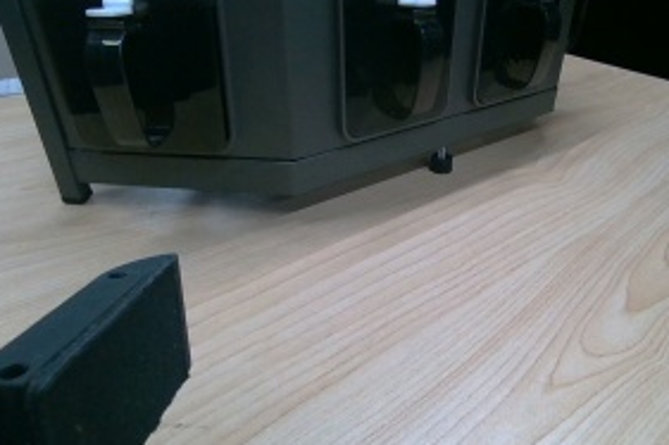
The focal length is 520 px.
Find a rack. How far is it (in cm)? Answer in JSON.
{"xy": [286, 63], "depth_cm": 24.7}
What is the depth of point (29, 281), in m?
0.24
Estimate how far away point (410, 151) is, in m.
0.34
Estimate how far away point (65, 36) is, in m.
0.24
